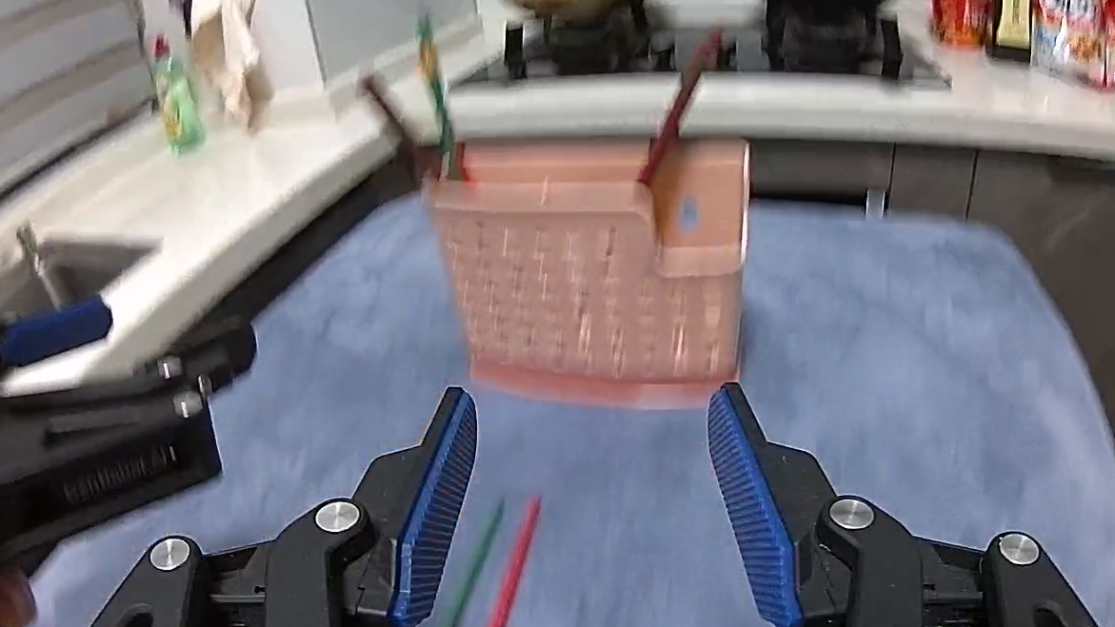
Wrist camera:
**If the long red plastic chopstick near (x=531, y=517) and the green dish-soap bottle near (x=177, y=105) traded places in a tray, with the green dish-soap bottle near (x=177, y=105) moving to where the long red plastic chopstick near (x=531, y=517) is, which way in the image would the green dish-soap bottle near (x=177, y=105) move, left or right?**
Right.

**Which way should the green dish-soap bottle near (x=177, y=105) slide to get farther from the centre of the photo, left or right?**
Left.

